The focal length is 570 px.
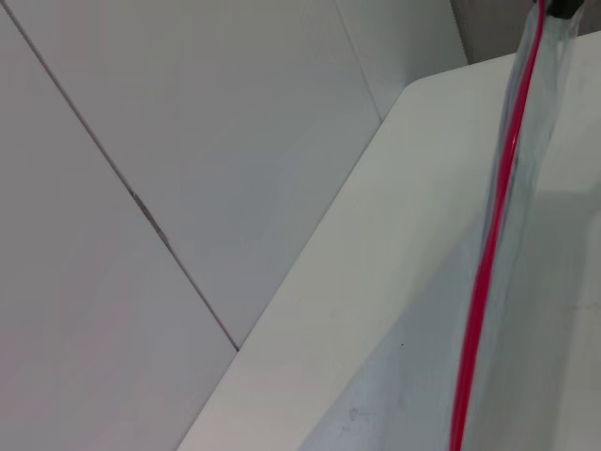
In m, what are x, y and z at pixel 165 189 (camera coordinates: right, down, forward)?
(-0.097, -0.029, 0.434)

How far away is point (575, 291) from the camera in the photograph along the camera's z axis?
39.1 cm

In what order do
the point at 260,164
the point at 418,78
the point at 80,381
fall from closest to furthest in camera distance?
the point at 80,381
the point at 260,164
the point at 418,78

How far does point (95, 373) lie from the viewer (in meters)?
0.378

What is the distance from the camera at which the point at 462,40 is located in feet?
3.181

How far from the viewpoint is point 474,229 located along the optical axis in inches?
18.78

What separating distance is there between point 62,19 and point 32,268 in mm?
160

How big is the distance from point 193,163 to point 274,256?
0.129m

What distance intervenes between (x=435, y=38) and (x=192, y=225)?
1.922ft

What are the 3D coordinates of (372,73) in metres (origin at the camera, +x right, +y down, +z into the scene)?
(0.096, -0.190, 0.708)

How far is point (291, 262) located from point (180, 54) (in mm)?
219

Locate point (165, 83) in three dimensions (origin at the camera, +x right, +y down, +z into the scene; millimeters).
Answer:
(-98, -110, 438)

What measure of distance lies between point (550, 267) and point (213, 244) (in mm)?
259

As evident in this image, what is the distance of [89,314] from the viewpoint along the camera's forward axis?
1.234 feet

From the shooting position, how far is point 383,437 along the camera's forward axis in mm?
366

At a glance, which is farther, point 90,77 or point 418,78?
point 418,78

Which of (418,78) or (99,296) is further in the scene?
(418,78)

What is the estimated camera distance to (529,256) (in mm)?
433

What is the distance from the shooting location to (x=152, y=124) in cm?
42.6

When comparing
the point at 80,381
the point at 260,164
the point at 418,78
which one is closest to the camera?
the point at 80,381

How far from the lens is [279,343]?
1.580 ft

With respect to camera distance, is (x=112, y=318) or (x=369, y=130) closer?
(x=112, y=318)

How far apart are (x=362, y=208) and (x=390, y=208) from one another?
3.6 cm
